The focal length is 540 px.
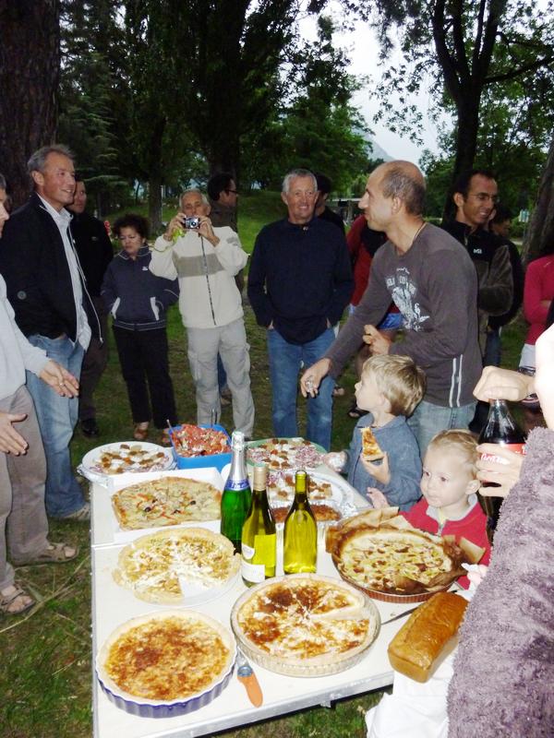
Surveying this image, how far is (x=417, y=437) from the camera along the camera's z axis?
3.30 metres

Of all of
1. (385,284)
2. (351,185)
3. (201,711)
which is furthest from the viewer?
(351,185)

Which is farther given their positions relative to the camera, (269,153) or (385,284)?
(269,153)

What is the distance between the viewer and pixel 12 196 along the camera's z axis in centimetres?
524

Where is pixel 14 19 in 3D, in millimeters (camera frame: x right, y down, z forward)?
(-2478, -3296, 5098)

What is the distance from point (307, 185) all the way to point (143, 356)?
7.76 ft

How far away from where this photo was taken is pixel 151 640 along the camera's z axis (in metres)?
1.67

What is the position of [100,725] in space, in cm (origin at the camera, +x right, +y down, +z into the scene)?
(-47, 95, 144)

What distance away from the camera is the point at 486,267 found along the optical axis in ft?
14.5

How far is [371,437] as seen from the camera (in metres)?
2.73

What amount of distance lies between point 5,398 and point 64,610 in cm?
138

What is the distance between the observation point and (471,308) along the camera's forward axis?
9.77 ft

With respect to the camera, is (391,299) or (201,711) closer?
(201,711)

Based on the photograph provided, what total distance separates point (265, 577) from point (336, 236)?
331 cm

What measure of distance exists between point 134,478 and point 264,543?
3.05 feet

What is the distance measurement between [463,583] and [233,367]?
3.49 m

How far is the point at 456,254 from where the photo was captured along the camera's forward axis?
2881 mm

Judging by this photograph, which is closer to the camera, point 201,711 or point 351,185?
point 201,711

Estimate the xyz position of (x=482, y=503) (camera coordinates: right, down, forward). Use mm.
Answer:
(990, 647, 2604)

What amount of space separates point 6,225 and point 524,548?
148 inches

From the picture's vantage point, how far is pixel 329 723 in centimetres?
262

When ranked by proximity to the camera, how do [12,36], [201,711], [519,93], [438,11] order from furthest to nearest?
1. [519,93]
2. [438,11]
3. [12,36]
4. [201,711]

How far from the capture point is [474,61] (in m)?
13.0
